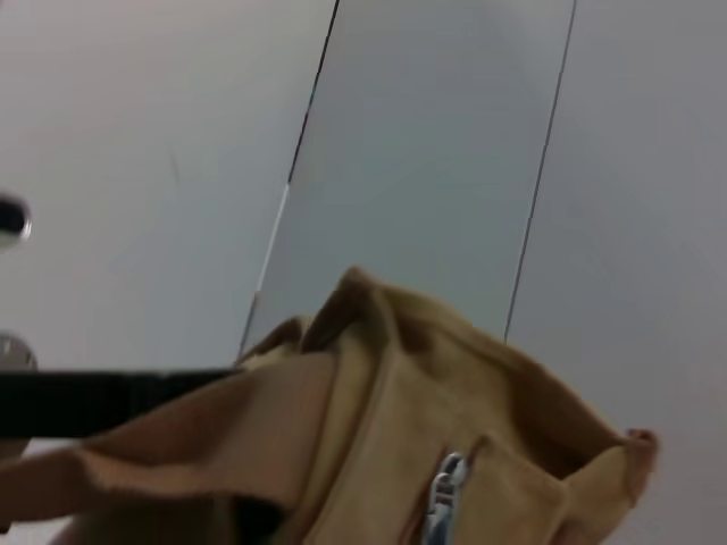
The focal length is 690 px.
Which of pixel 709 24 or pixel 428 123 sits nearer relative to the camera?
pixel 709 24

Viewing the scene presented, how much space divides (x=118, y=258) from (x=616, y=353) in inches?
21.64

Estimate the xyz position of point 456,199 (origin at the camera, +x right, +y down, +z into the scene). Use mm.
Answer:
(91, -80, 737)

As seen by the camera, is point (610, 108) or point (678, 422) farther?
point (610, 108)

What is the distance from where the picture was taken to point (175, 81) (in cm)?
83.6

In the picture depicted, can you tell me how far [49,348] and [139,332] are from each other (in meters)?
0.102

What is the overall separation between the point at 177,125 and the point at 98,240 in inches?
6.75

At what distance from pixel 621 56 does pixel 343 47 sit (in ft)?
1.490

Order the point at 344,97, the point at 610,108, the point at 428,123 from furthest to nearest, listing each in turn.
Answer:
the point at 344,97, the point at 428,123, the point at 610,108

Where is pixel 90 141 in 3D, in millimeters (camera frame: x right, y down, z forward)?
(-310, -147, 767)

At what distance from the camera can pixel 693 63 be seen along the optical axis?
0.592m

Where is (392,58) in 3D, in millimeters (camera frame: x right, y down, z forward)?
(28, -281, 898)

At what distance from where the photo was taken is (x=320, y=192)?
0.915 metres

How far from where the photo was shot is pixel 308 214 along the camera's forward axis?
91.9 cm

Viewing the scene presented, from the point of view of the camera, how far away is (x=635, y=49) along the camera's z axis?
638 mm

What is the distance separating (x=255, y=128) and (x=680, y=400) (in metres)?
0.631

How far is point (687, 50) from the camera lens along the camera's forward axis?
59.9cm

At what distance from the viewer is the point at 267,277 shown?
94.1cm

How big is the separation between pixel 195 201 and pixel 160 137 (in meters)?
0.087

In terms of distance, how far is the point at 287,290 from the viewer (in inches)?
35.39

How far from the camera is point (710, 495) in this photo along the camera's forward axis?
0.481 m

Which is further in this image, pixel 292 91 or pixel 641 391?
pixel 292 91

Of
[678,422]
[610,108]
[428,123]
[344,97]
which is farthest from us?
[344,97]
